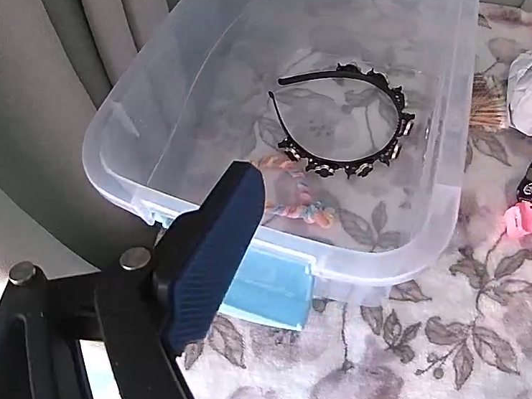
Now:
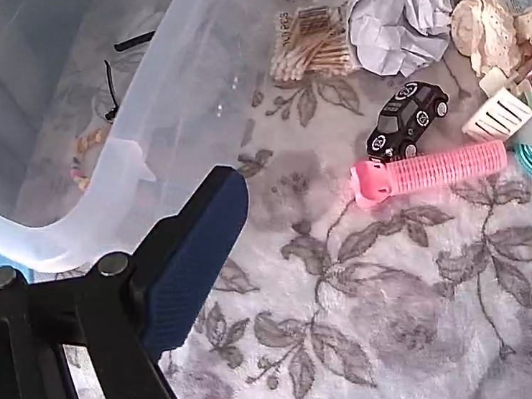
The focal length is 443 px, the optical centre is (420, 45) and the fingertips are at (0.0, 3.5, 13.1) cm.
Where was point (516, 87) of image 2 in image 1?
out of view
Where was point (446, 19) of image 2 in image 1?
out of view
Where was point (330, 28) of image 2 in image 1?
[486, 92]
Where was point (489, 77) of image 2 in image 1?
out of view
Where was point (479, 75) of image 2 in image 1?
out of view
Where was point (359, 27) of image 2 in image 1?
[520, 98]
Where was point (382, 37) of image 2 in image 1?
out of view
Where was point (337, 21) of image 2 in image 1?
[491, 87]
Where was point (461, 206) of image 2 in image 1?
out of view
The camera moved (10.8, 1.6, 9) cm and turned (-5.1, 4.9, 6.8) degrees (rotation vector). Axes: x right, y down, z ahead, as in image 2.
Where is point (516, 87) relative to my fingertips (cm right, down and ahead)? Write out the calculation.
Same point in image 1: out of view, so can't triangulate
Estimated depth ≈ 31.4 cm
Right of the camera ≈ 7.0 cm
Down from the camera ≈ 3.0 cm
From the fingertips = (right, down, depth) - fingertips = (7.0, 3.0, 31.4) - (0.0, 3.5, 13.1) = (7.0, -0.5, 18.3) cm
Between the fingers? no
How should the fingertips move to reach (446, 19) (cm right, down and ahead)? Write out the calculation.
Same point in image 1: out of view, so can't triangulate
Estimated depth ≈ 34.6 cm
Right of the camera = (x - centre x) × depth / focal length = (446 - 420) × 34.6 / 443 = 2.0 cm
Down from the camera = (y - centre y) × depth / focal length = (19 - 45) × 34.6 / 443 = -2.0 cm
From the fingertips = (right, down, depth) - fingertips = (2.0, -2.0, 34.6) - (0.0, 3.5, 13.1) = (2.0, -5.5, 21.5) cm
Between the fingers? no
